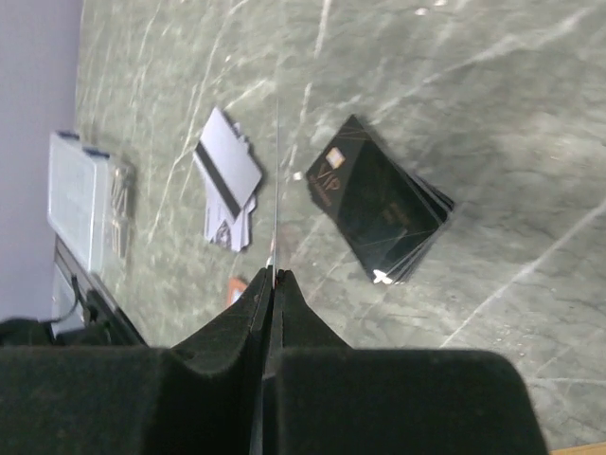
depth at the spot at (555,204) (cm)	17.4
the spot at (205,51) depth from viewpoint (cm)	35.5
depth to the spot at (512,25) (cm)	18.1
